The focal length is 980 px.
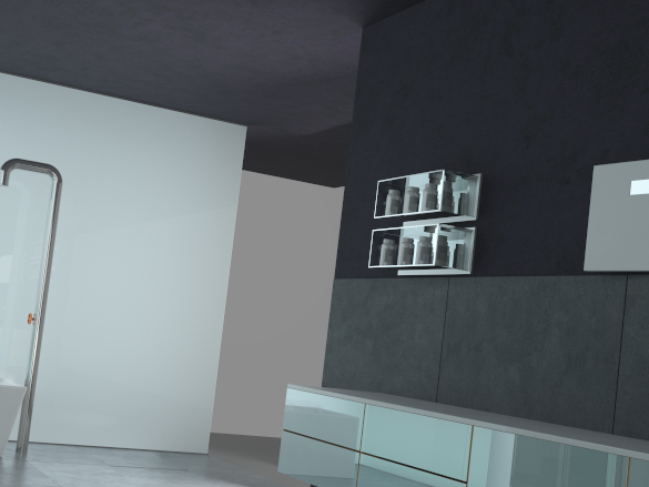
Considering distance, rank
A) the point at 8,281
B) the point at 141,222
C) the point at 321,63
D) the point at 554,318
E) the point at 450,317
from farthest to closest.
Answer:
1. the point at 141,222
2. the point at 8,281
3. the point at 321,63
4. the point at 450,317
5. the point at 554,318

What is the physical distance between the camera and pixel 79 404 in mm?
10239

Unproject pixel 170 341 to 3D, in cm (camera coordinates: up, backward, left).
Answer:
(-108, -1078, 171)

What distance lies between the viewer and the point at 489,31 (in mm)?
6224

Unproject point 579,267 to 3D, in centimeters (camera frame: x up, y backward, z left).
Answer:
(-13, -523, -131)

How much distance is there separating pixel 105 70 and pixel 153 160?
1464 mm

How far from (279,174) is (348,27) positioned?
687 centimetres

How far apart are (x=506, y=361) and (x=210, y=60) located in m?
4.51

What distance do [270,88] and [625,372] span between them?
5.59m

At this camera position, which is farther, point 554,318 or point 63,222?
point 63,222

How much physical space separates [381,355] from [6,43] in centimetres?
481

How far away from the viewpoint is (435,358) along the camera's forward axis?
20.2 ft

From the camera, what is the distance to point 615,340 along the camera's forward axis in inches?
194

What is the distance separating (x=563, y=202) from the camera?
5.42m

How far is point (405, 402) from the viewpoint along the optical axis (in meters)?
5.60

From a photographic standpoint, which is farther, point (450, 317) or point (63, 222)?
point (63, 222)

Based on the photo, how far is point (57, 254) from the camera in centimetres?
1019

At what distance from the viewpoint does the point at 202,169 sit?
11055mm

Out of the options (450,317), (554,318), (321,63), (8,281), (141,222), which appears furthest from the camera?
(141,222)

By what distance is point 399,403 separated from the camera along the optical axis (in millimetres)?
5364

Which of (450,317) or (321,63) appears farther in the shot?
(321,63)

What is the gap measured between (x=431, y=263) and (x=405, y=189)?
61 cm

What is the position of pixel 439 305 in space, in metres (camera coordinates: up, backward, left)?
(-0.39, -6.19, -0.71)
